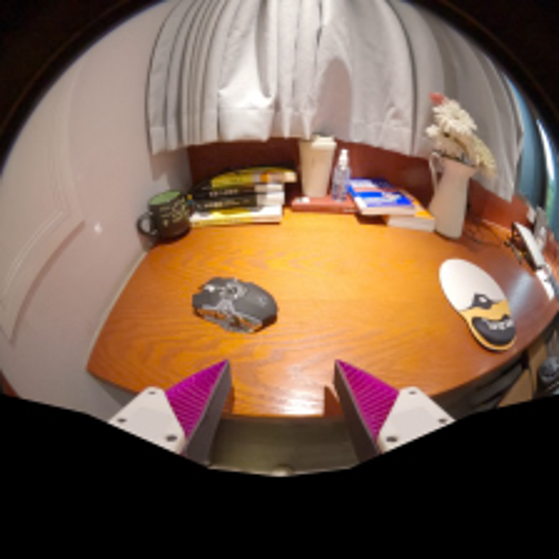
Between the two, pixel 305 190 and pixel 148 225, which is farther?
pixel 305 190

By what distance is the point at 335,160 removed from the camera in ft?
1.830

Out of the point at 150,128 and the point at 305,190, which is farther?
the point at 305,190

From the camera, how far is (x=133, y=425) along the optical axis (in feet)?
0.197

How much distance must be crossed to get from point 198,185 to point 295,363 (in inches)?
19.44

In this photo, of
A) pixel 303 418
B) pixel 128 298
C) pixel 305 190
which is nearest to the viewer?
pixel 303 418

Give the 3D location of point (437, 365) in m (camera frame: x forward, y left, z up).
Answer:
(0.217, -0.213, -0.117)

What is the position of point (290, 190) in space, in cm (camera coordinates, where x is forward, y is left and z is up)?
(57.0, -2.9, 24.3)

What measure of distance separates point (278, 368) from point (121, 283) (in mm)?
336

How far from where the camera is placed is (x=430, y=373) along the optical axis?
0.212 meters

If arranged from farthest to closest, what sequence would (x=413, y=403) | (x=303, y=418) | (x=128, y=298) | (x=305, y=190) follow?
(x=305, y=190) → (x=128, y=298) → (x=303, y=418) → (x=413, y=403)

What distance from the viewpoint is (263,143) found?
1.804ft

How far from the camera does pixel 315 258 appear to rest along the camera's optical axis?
38.7 cm

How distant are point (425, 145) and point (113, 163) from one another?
740 millimetres

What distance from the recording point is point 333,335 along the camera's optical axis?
26.9 centimetres

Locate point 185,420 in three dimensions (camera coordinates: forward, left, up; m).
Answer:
(0.078, 0.043, -0.065)

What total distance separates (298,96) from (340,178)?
0.227 m

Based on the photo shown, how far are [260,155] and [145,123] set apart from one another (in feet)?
1.169

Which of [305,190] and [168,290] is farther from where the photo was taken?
[305,190]

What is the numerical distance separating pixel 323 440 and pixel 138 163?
115.4 centimetres

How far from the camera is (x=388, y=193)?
1.642ft

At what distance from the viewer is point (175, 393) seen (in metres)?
0.100

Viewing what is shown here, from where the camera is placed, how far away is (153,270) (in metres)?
0.375
